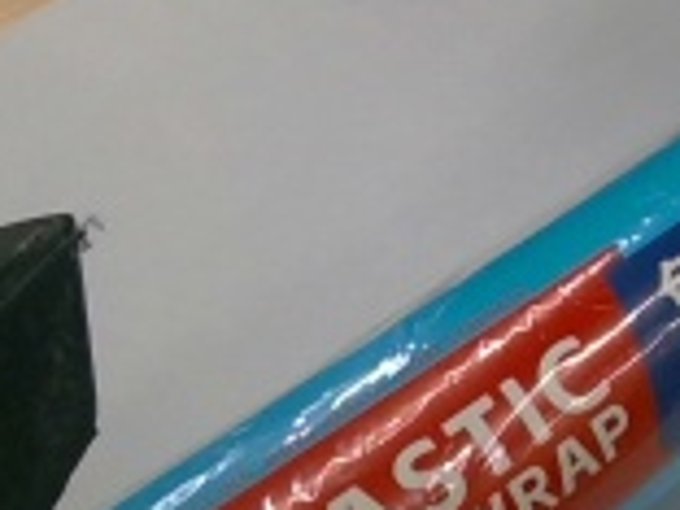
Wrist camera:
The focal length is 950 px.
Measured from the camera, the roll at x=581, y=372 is 16.2cm away.
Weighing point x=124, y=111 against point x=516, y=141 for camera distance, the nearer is point x=516, y=141.
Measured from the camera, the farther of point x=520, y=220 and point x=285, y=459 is point x=520, y=220.
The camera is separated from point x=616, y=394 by 16.3cm.
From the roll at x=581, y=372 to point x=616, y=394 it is 0.7cm.
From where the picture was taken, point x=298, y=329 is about 25.2cm away.
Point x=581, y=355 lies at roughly 16.4cm from the camera.
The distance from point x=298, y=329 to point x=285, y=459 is 9.9cm.
